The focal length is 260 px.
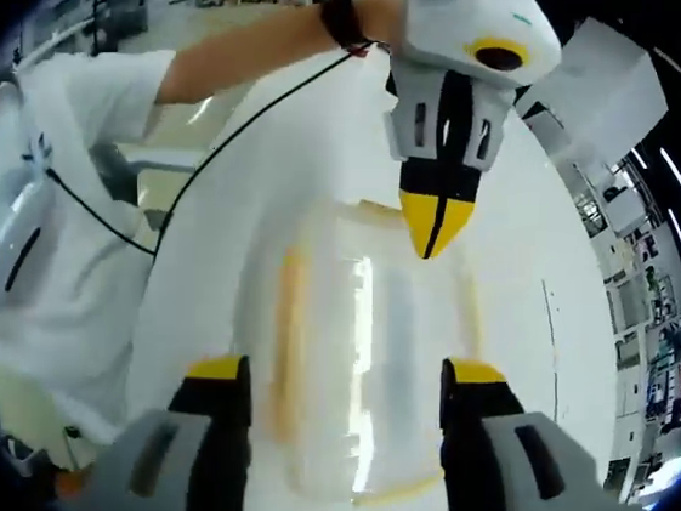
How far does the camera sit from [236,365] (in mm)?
93

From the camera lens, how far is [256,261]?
8.31 inches

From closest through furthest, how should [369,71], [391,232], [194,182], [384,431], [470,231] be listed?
[384,431]
[194,182]
[391,232]
[470,231]
[369,71]

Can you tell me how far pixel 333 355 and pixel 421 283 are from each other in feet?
0.40

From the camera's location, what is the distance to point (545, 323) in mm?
307

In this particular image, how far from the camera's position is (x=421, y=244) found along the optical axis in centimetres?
16.0

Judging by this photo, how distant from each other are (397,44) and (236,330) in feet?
0.72

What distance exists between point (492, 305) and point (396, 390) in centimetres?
17.3

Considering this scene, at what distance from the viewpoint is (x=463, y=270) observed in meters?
0.29

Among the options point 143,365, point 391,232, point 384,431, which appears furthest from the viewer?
point 391,232

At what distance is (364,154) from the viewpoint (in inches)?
12.60

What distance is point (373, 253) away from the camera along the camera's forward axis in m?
0.25

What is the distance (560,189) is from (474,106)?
93.1 cm

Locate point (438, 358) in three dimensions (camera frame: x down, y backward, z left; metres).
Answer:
(0.103, -0.226, -0.097)

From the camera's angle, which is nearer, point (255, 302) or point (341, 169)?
point (255, 302)

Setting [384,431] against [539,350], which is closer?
[384,431]

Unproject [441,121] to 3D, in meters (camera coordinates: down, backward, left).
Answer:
(-0.078, -0.126, -0.058)

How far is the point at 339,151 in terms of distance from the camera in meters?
0.31

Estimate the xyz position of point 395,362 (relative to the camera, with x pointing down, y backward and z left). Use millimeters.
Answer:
(96, -211, -48)

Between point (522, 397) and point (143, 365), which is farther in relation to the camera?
point (522, 397)

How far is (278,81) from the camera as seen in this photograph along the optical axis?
0.35 meters

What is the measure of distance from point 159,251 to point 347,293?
0.17 meters

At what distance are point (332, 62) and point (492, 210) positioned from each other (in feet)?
1.51
